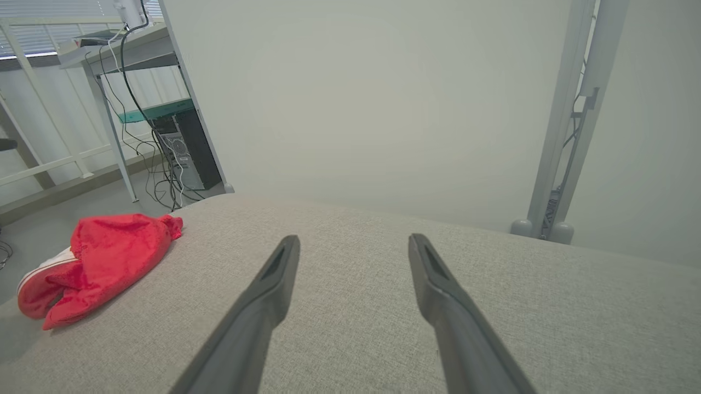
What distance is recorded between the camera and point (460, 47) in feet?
1.617

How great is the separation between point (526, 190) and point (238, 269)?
56.7cm

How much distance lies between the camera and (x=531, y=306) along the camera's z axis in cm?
23.2

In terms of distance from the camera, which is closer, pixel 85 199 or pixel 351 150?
pixel 351 150

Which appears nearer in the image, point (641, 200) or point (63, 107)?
point (641, 200)

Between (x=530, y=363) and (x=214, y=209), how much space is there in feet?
1.711

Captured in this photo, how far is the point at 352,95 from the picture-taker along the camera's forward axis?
0.636 m

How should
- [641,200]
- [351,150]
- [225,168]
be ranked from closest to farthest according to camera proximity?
[641,200]
[351,150]
[225,168]

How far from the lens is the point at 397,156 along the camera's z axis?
0.655 meters

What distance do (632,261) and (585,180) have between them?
11.34 inches

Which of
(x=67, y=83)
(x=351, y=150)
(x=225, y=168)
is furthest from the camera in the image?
(x=67, y=83)

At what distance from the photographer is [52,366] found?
24.3 centimetres

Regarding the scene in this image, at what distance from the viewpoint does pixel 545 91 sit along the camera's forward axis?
463 millimetres

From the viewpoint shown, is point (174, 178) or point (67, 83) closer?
point (174, 178)

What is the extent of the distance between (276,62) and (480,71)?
0.487 m

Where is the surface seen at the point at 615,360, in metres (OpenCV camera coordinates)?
(0.189, 0.101, 0.181)

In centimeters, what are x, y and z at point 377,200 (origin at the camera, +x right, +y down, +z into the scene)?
(7.9, -5.2, 74.6)

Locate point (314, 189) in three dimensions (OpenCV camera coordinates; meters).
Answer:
(-0.108, -0.092, 0.841)

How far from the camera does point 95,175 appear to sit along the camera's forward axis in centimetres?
211.6

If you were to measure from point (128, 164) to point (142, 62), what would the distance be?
58.69 inches

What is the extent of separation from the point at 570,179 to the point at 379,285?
488 millimetres

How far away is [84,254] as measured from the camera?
340 millimetres

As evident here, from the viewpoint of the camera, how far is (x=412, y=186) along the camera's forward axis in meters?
0.674
